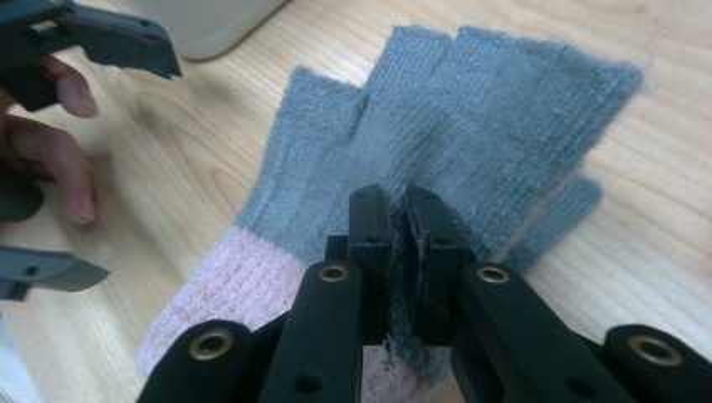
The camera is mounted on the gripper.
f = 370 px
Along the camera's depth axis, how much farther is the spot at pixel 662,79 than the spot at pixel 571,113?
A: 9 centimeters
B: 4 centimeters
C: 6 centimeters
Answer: A
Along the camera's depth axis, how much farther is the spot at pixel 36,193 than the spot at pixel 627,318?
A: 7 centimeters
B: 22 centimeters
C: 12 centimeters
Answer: A
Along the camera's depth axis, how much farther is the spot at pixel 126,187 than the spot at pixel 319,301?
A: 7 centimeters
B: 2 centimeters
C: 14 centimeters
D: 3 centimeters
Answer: C
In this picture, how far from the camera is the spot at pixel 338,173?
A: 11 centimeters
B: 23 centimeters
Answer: A
